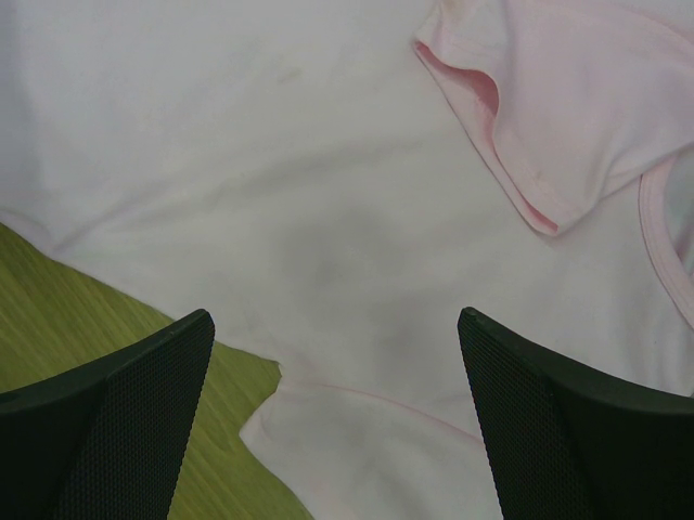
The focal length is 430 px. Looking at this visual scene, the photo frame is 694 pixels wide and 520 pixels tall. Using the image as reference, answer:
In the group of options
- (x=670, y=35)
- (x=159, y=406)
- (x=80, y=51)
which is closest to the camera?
(x=159, y=406)

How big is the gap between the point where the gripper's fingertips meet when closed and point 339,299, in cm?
11.2

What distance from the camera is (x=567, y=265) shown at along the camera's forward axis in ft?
0.803

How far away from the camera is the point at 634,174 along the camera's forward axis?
241 mm

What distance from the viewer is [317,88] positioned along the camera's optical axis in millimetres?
264

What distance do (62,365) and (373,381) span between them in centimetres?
21.1

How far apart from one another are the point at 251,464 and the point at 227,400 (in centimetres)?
4.3

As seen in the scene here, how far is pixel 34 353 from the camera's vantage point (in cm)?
28.8

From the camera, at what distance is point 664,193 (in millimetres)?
239

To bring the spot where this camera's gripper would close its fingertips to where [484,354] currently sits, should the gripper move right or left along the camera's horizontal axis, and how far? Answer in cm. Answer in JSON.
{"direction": "right", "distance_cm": 4.5}

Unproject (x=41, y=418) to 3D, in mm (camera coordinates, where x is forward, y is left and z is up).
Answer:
(68, 50, -25)

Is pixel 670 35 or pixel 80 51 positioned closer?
pixel 670 35

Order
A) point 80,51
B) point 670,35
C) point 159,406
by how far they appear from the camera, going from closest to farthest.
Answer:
point 159,406 → point 670,35 → point 80,51

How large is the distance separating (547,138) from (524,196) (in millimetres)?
37

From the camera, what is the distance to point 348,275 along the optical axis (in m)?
0.260

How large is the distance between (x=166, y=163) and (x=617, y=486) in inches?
11.19

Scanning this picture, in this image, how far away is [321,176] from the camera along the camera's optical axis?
0.263 m

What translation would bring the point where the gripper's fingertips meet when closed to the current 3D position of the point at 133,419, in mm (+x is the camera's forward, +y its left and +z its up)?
(-53, 43, -16)

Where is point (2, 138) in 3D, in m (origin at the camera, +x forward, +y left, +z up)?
(0.292, 0.241, 0.086)

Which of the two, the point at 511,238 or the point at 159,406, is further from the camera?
the point at 511,238

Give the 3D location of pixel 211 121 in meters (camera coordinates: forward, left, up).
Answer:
(0.273, 0.089, 0.090)

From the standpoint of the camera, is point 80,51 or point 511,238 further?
point 80,51

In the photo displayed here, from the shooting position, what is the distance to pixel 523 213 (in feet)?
0.813

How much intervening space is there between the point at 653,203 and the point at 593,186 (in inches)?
1.33

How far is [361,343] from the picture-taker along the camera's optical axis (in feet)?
0.849

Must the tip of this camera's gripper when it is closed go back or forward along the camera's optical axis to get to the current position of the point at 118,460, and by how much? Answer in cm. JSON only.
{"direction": "back", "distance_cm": 6.0}
